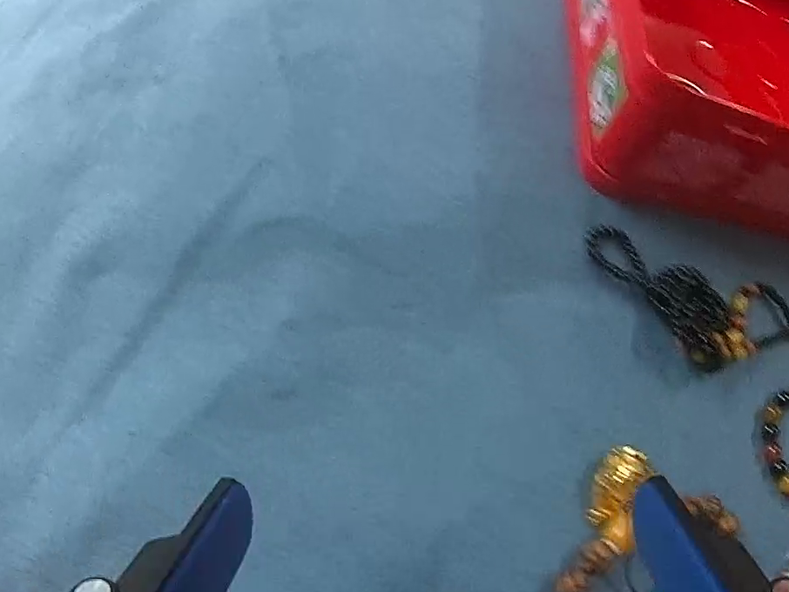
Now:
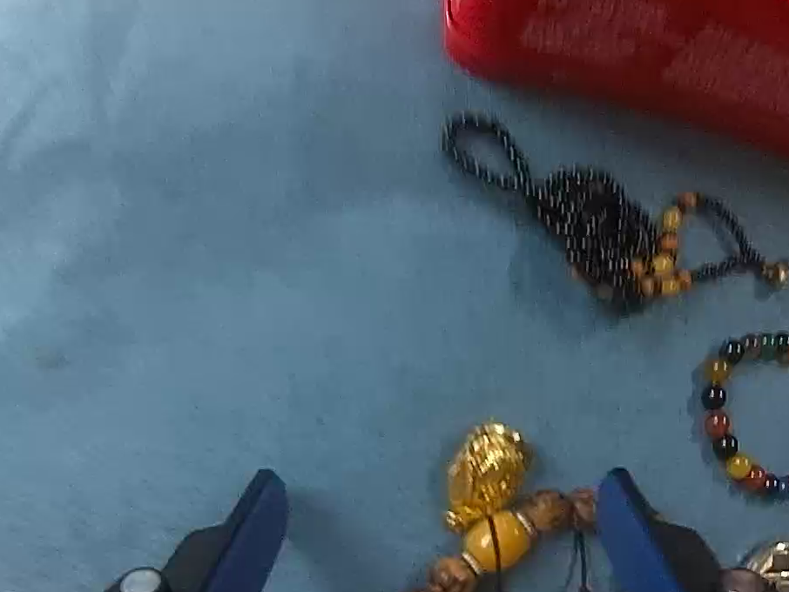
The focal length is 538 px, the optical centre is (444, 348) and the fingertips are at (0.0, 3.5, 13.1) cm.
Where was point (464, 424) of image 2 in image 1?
[604, 448]
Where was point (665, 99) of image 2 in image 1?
[737, 211]
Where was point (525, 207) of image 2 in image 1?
[641, 293]
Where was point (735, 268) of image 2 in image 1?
[784, 338]
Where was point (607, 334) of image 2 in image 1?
[696, 386]
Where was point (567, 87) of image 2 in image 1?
[668, 203]
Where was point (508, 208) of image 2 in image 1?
[629, 294]
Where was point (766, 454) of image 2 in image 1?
out of view
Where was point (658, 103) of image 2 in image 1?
[732, 213]
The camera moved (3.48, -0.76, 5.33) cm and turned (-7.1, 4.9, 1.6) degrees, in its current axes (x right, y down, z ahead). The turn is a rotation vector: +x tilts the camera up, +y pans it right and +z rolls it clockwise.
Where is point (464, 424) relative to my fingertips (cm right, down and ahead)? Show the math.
Same point in image 1: (604, 448)
Lens distortion: too large to triangulate
Estimated depth ≈ 12.9 cm
Right of the camera = (x − centre x) × depth ÷ focal length = (464 − 444) × 12.9 ÷ 538 = 0.5 cm
Down from the camera = (y − centre y) × depth ÷ focal length = (424 − 348) × 12.9 ÷ 538 = 1.8 cm
Offset = (right, down, depth) − fingertips = (0.5, 1.8, 12.9) − (0.0, 3.5, 13.1) = (0.5, -1.7, -0.2) cm
Between the fingers? maybe
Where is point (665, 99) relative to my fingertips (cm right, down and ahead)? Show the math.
Same point in image 1: (737, 211)
Lens distortion: too large to triangulate
Estimated depth ≈ 14.2 cm
Right of the camera ≈ 6.8 cm
Down from the camera ≈ -7.6 cm
Offset = (right, down, depth) − fingertips = (6.8, -7.6, 14.2) − (0.0, 3.5, 13.1) = (6.8, -11.1, 1.1) cm
Between the fingers? no
